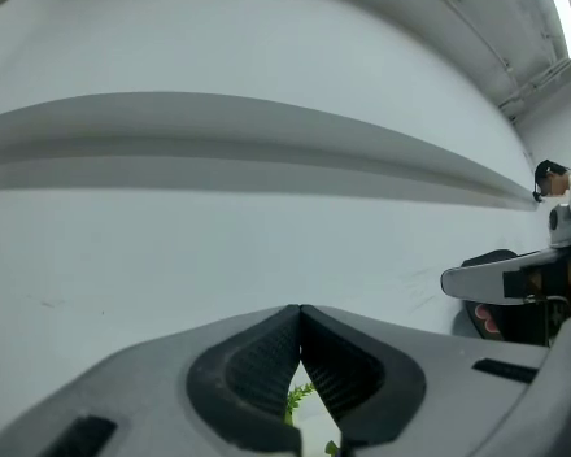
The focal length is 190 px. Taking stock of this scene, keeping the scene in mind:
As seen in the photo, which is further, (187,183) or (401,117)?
(401,117)

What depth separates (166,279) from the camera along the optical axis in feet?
1.252

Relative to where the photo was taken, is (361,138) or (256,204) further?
(361,138)

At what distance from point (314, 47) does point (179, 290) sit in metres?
0.804

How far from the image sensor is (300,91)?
409 mm

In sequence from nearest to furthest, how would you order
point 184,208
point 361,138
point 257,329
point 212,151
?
point 257,329 < point 184,208 < point 212,151 < point 361,138

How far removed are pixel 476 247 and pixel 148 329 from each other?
1.281 metres

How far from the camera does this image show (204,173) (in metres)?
0.458

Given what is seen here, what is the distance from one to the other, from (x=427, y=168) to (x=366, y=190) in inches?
16.01

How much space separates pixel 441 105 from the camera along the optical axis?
675 mm

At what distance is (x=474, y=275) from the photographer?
0.346 feet

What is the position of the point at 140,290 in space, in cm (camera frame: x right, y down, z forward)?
(-30.4, 13.4, 36.0)

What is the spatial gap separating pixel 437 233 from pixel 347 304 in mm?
503

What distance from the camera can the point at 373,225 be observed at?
0.562 meters

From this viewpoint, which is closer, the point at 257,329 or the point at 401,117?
the point at 257,329

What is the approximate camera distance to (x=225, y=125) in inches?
17.51

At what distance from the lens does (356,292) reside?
1.615ft

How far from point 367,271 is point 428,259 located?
0.956ft

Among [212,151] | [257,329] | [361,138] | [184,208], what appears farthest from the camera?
[361,138]

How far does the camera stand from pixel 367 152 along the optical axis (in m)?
0.603

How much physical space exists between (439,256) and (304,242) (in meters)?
0.554

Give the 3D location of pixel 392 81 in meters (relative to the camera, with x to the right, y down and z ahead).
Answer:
(0.413, -0.569, 0.574)

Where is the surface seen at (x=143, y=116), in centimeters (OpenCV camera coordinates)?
(-34.5, -25.9, 36.9)
